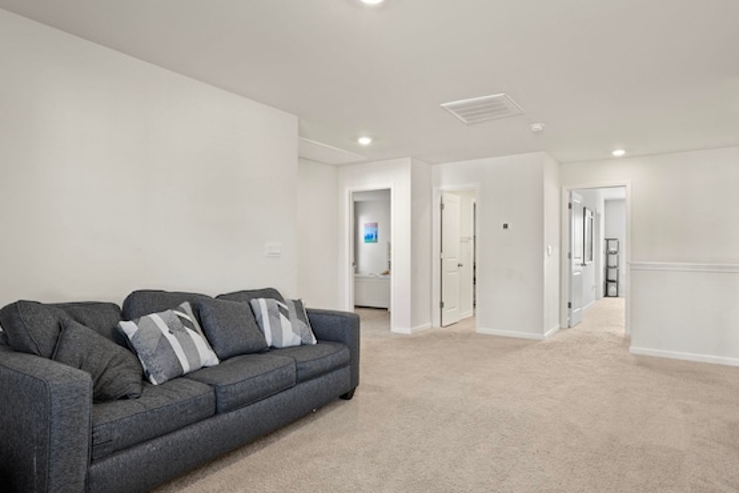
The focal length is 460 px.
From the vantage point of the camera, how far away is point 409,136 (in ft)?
16.3

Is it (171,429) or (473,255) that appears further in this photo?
(473,255)

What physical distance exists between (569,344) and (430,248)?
217 cm

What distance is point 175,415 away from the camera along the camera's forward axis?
2197mm

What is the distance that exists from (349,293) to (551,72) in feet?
13.1

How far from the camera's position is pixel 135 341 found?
251cm

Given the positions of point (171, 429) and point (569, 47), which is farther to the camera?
point (569, 47)

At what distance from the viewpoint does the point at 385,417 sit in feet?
10.2

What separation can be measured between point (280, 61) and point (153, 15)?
808mm

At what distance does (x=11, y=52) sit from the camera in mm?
2566

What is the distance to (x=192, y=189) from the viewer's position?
135 inches

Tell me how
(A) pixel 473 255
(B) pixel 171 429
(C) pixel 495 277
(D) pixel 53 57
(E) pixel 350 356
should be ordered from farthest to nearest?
(A) pixel 473 255 > (C) pixel 495 277 > (E) pixel 350 356 > (D) pixel 53 57 > (B) pixel 171 429

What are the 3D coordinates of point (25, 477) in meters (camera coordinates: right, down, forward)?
(-1.30, 0.88, 1.79)

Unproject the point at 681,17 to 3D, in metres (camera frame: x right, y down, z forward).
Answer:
(1.68, -1.23, 2.44)

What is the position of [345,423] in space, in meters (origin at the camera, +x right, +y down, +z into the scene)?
(-0.15, 1.15, 3.01)

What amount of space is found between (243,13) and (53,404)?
204 cm

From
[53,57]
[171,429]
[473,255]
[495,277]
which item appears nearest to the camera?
[171,429]

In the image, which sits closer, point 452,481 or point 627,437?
point 452,481

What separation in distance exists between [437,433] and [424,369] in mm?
1462

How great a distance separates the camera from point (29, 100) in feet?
8.62

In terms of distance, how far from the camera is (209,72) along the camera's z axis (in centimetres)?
332

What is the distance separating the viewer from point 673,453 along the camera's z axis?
8.28ft

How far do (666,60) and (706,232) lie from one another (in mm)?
3556
